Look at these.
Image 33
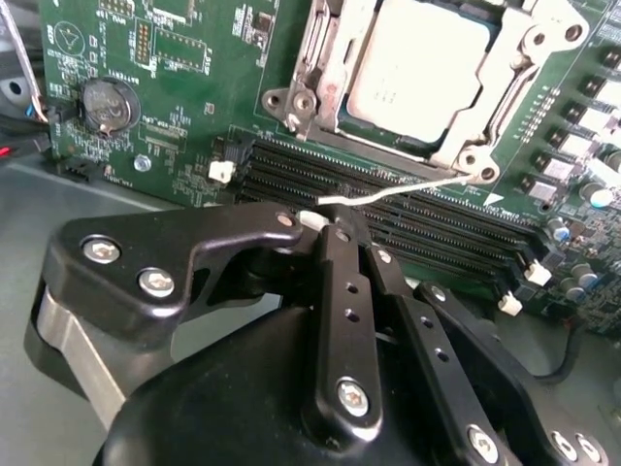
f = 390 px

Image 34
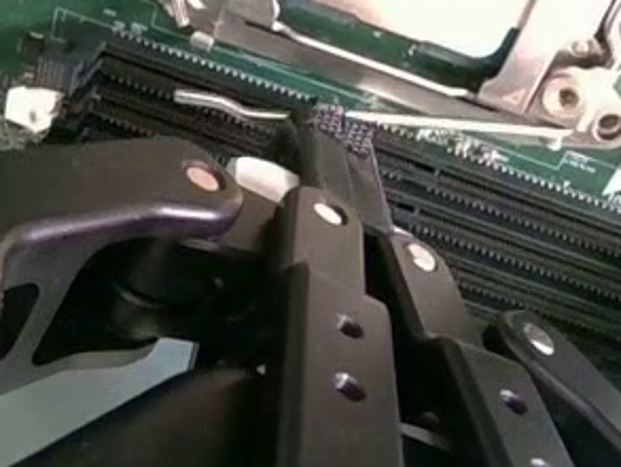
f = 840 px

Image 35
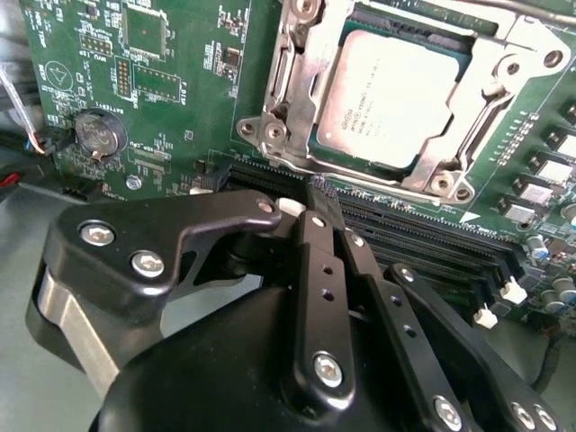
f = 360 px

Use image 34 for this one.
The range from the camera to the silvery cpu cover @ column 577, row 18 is 5.8 inches.
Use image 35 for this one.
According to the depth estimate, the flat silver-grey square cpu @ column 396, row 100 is 4.9 inches from the camera.
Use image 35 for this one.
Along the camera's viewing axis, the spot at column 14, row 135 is 7.7 inches out.
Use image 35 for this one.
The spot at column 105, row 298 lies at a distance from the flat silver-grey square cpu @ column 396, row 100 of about 4.2 inches.
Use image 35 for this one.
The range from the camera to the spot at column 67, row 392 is 4.7 inches.
